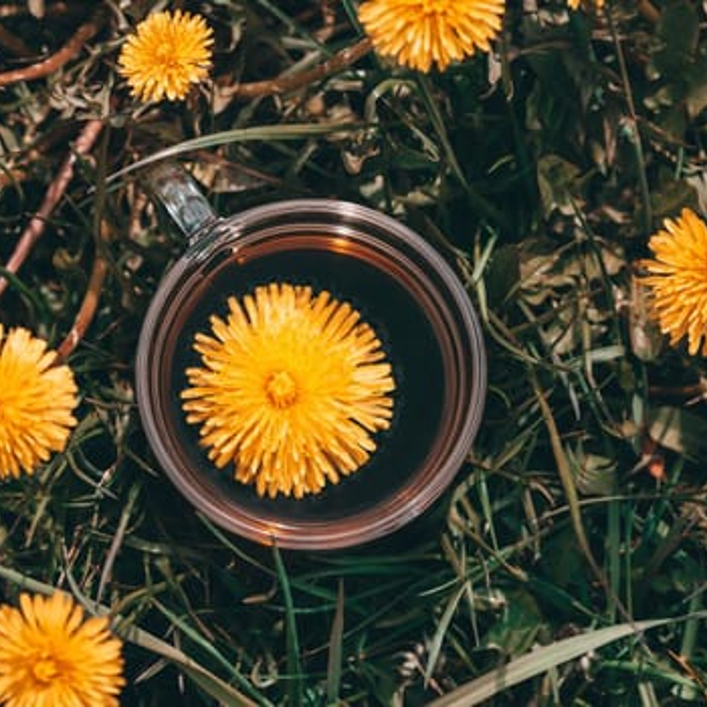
Along the viewing direction, how far away is the cup handle at column 180, row 198? No need to be exact.
41 cm
Along the viewing direction, how far away is the point at column 29, row 562? No need to be exact.
43 cm
Along the viewing direction, how far away is the clear glass mug at column 358, row 281? No need to be exact.
42 cm
Along the viewing direction, how far away is the dry brown stem at column 41, row 215? No need to be exact.
43 cm
Along the viewing direction, how far away is the yellow dandelion flower at column 289, row 390? No need to be exact.
39 cm
Along the viewing direction, how far away is the glass rim at column 439, row 449? No need to be exact.
41 cm
Checking: how far is the point at column 249, row 63 from my camera right now? No need to be exact.
44 cm
What is the Euclidean distance between the glass rim at column 439, row 449 and the clear glass mug at column 358, row 281? No need to be exact.
4 cm
